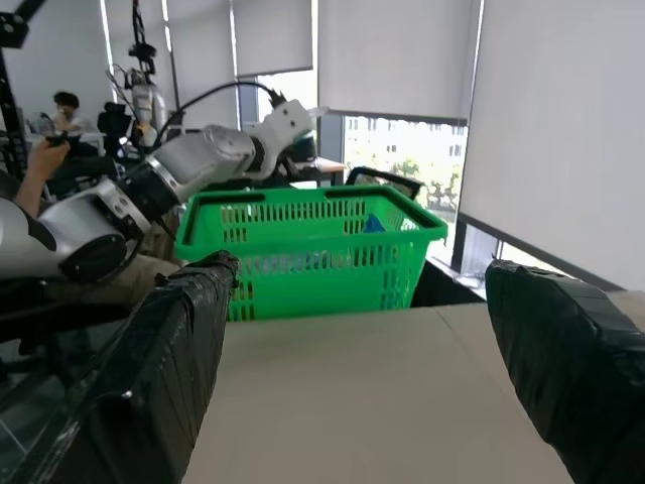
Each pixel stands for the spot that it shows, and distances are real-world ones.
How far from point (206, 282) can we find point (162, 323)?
0.02 m

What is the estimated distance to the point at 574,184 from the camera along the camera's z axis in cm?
84.5

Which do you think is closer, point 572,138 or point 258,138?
point 258,138

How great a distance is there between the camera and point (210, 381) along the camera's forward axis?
0.09m

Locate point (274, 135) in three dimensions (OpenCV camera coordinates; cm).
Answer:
(-5.0, -12.5, 47.0)

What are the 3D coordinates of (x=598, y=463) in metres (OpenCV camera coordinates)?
(0.046, 0.037, 0.065)

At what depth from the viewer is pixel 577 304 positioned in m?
0.07

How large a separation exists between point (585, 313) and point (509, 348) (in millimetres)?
26

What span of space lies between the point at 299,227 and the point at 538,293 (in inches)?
27.42

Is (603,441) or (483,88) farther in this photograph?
(483,88)

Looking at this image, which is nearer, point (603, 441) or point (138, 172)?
point (603, 441)

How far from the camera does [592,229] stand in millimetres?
824

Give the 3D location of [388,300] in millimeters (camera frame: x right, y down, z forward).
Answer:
(100, 84, 555)

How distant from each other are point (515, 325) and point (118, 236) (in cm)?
37.2

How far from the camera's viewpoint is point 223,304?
94mm

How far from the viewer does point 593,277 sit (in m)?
0.83

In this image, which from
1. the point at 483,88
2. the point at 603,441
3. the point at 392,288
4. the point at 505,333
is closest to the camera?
the point at 603,441

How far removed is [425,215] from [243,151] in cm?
29.3

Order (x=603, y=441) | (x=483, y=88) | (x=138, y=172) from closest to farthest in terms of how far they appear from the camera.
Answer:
(x=603, y=441), (x=138, y=172), (x=483, y=88)

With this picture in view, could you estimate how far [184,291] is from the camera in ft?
0.24

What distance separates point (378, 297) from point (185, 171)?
0.999ft

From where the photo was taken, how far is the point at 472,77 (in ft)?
3.91

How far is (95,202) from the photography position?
38.4cm
